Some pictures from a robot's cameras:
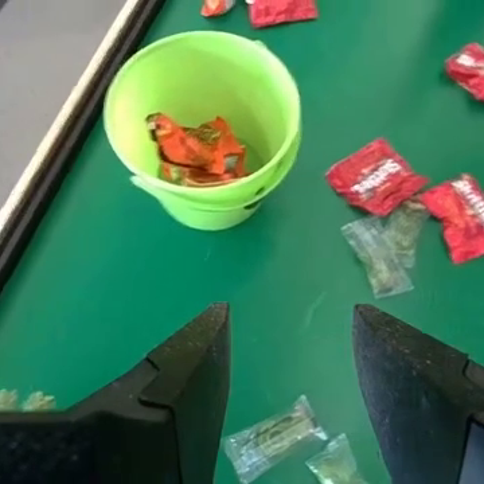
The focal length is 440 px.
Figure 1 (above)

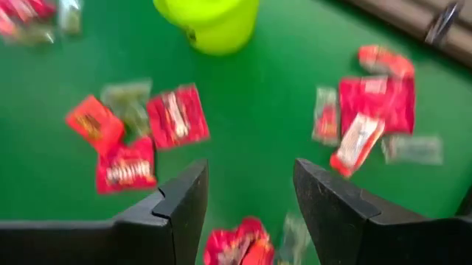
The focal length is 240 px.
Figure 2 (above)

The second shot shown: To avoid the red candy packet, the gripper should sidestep right.
